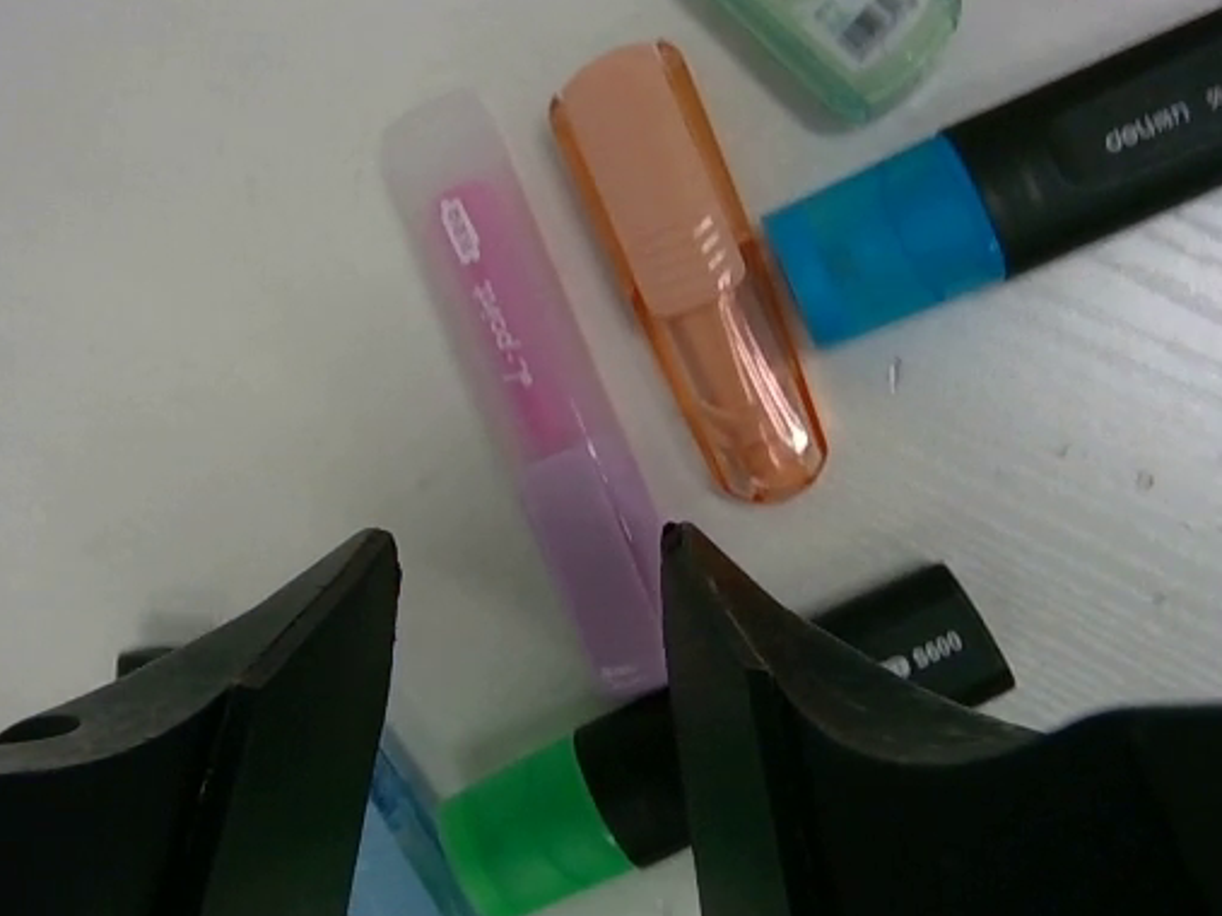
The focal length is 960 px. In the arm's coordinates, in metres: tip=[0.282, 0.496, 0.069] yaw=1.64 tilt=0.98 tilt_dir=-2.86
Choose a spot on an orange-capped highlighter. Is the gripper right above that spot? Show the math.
Orange-capped highlighter: at (630, 116)
Going straight down, the gripper lands at: (567, 540)
Gap right in the image ≈ 0.014 m
Gap up in the image ≈ 0.074 m
Image right, in the arm's axes = (cos(yaw), sin(yaw)) = (cos(1.64), sin(1.64)) = (-0.069, 0.998)
Image up, in the arm's axes = (-sin(yaw), cos(yaw)) = (-0.998, -0.069)
Move = gap right × image right + gap up × image up = 0.014 × (-0.069, 0.998) + 0.074 × (-0.998, -0.069) = (-0.075, 0.009) m
Goal = tip + move = (0.282, 0.496) + (-0.075, 0.009) = (0.207, 0.505) m
Distance to move = √((-0.075)² + 0.009²) = 0.076 m
Lined up (within 0.02 m)? 0.076 ≥ 0.02, so no
